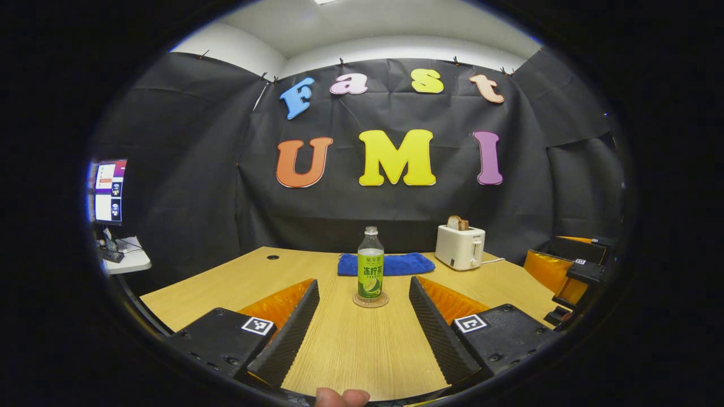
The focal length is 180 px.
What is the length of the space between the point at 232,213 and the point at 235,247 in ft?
0.678

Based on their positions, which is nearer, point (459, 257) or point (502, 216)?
point (459, 257)

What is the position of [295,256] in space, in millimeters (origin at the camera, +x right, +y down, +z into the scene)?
(-276, 229, 693)

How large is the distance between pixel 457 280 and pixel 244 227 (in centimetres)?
98.2

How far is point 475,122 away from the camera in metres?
0.697

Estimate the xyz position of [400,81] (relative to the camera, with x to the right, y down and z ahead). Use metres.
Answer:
(0.217, -0.804, 0.759)

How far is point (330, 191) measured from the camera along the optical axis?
0.792 m

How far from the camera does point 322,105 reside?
0.833 m

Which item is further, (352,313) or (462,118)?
(462,118)

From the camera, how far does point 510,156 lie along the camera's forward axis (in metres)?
0.663

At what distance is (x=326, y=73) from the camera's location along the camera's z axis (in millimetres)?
852

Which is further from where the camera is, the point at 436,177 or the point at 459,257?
the point at 436,177

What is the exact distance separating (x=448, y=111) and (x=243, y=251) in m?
1.370

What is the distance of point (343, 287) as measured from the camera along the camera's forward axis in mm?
445

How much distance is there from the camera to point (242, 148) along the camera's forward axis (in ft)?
2.754

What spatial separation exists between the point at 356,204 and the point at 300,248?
354mm

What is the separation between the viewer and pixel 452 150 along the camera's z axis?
2.367ft
